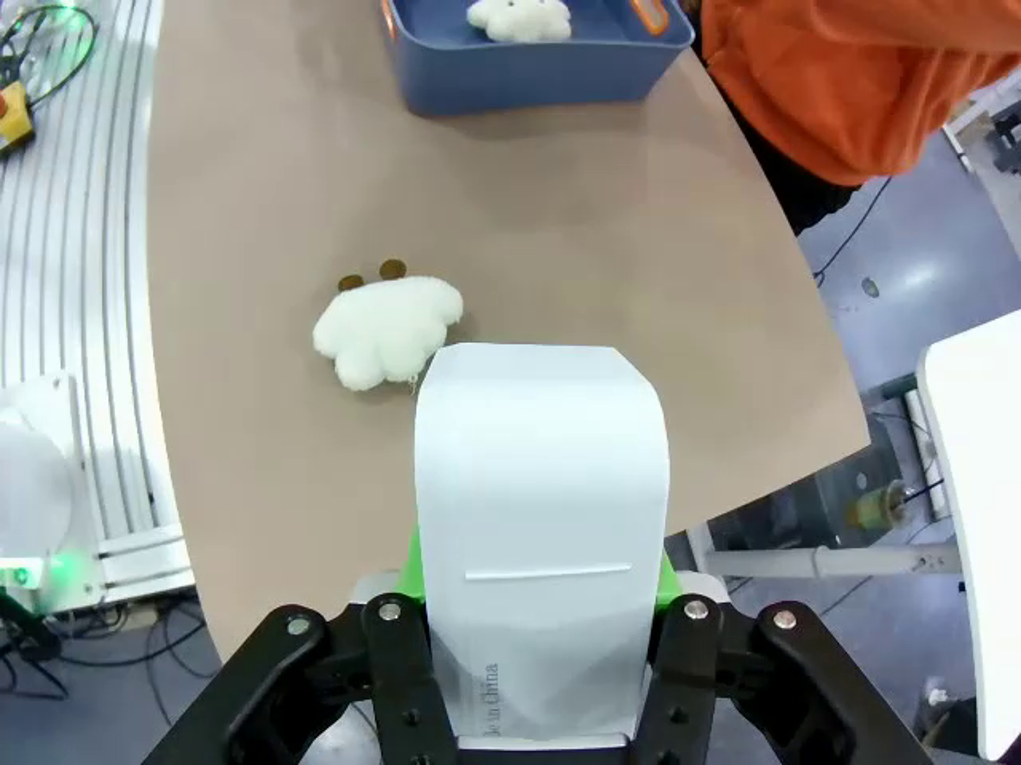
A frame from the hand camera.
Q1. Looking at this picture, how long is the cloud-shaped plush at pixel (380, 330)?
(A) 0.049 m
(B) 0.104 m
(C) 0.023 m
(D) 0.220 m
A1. B

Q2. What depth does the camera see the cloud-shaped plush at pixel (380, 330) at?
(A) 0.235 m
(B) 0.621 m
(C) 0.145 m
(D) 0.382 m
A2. D

